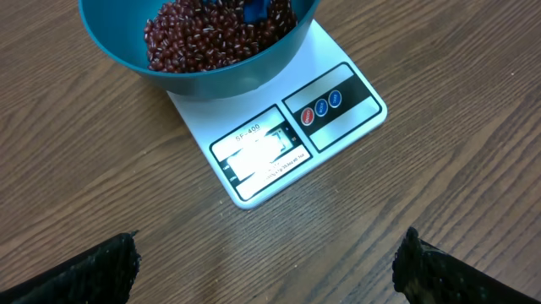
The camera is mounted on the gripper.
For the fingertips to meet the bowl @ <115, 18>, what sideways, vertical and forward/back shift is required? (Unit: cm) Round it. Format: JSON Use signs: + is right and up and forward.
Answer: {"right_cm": -12, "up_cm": 7, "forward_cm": 16}
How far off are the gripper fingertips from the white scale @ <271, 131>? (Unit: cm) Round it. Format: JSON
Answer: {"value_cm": 14}
